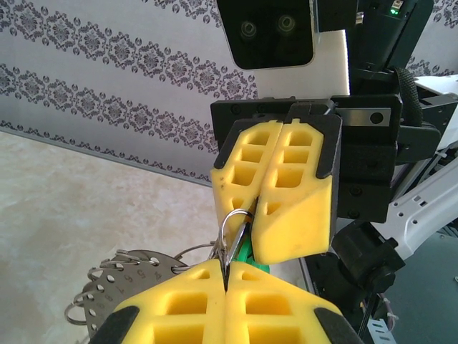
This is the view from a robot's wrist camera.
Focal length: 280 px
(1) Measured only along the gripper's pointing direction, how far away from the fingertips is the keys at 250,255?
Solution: 0.4 in
